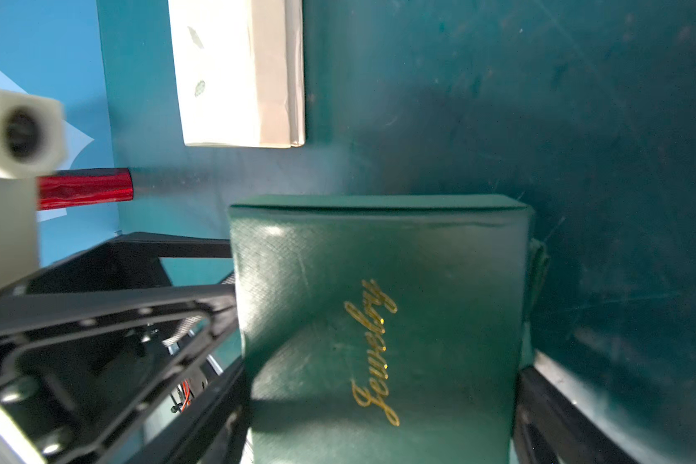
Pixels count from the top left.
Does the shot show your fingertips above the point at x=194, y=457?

Yes.

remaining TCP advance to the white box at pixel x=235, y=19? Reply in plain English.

Estimated 0.099 m.

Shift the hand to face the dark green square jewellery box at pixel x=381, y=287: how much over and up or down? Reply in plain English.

The offset is 0.002 m to the left and 0.040 m up.

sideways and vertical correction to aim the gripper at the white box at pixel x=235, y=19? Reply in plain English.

0.072 m to the left and 0.108 m up, roughly.

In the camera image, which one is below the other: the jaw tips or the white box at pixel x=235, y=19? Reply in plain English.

In the camera image, the jaw tips are below the white box at pixel x=235, y=19.

